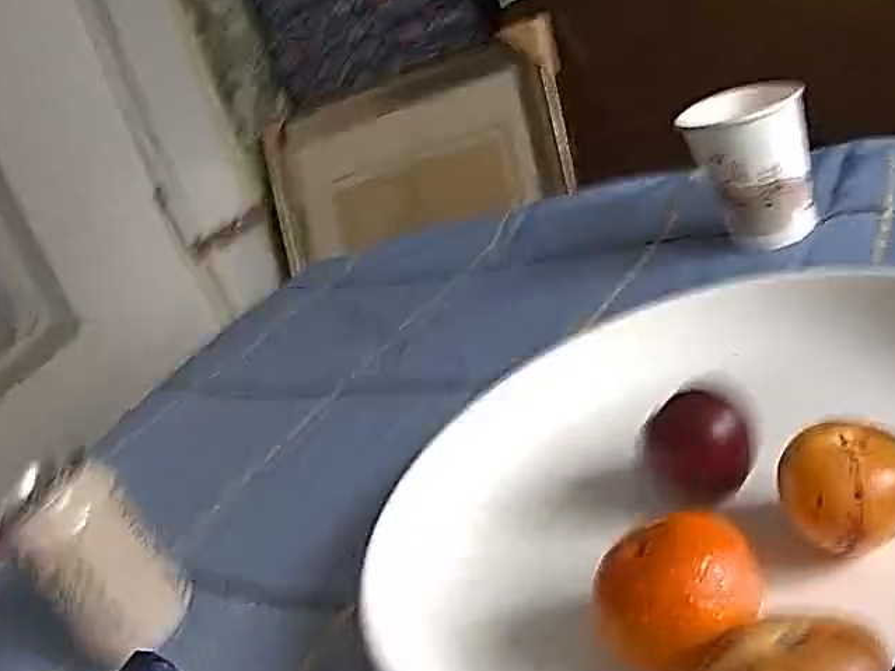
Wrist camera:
Any idea how wide the dark plum is?
A. 3.9 centimetres
B. 1.8 centimetres
A
Depth of the dark plum from the viewer?
A. 28.3 centimetres
B. 19.2 centimetres
A
